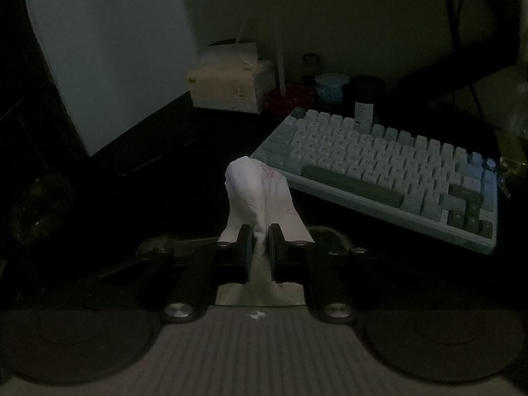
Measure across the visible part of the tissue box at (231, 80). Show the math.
Real span ~ 8.7 cm
Edges: (230, 64), (234, 110)
Span in pixels = sqrt((234 - 230)**2 + (110 - 64)**2) = 46 px
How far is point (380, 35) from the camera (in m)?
0.411
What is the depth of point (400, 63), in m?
0.418
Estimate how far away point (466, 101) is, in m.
0.359
